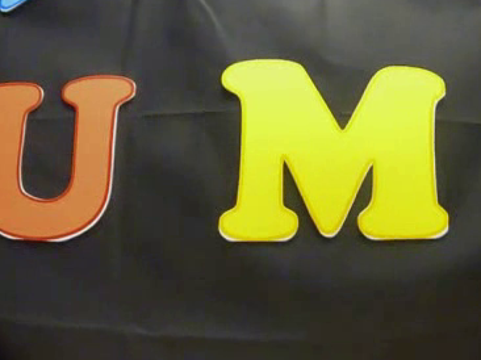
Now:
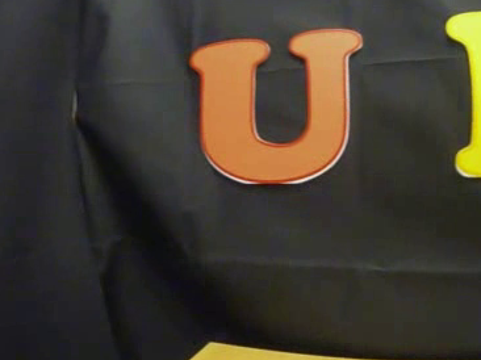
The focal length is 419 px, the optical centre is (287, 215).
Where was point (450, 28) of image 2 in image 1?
[226, 78]
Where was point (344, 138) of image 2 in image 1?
[107, 196]
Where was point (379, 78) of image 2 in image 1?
[150, 130]
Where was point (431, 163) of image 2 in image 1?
[199, 224]
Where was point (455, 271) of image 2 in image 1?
[220, 336]
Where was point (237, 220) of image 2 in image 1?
[4, 275]
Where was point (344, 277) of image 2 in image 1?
[107, 341]
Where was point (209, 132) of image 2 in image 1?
out of view
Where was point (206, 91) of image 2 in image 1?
out of view
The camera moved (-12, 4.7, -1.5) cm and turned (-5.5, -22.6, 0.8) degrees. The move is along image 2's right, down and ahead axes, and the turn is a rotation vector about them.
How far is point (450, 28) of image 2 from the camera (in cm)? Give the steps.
Match in image 1: (226, 78)
Lens distortion: too large to triangulate
Depth by eye ≈ 56.1 cm
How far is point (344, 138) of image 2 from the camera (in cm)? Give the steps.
Match in image 1: (107, 196)
Lens distortion: too large to triangulate
Depth by eye ≈ 65.7 cm
